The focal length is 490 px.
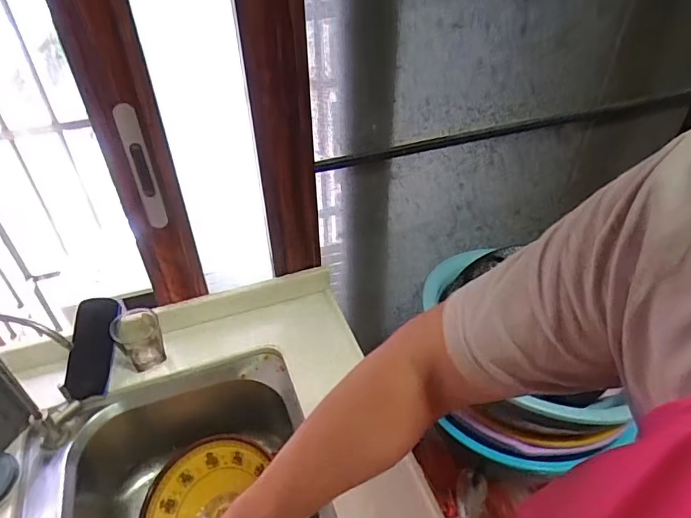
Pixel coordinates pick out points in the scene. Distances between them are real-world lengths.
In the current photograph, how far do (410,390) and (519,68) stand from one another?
59.5cm

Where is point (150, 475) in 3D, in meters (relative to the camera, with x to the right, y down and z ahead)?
(-0.341, 0.379, 0.836)

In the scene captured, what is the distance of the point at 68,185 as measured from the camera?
4.928 ft

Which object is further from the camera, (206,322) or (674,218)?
(206,322)

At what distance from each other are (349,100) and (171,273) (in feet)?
1.423

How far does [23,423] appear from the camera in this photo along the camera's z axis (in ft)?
2.176

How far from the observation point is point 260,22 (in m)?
0.684

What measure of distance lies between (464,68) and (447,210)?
284mm

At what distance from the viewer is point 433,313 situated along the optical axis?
0.427 meters

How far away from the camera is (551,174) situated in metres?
0.933

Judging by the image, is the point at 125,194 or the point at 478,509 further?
the point at 478,509

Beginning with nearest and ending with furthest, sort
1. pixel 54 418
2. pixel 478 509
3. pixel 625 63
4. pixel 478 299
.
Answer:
1. pixel 478 299
2. pixel 54 418
3. pixel 625 63
4. pixel 478 509

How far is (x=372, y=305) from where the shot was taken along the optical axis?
105.4cm

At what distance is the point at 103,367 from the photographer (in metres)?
0.788

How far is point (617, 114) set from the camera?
0.904 metres

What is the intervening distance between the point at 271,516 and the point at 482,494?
0.666 meters

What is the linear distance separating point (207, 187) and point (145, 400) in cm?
69.1

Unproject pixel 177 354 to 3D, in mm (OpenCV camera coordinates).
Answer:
(-283, 161, 808)

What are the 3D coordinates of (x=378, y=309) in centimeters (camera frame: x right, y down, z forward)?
(7.0, 11.0, 106.2)

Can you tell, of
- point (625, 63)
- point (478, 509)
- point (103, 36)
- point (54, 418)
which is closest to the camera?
point (103, 36)

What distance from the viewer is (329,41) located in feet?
2.388

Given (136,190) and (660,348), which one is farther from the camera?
(136,190)

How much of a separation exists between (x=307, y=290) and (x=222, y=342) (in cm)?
17.8
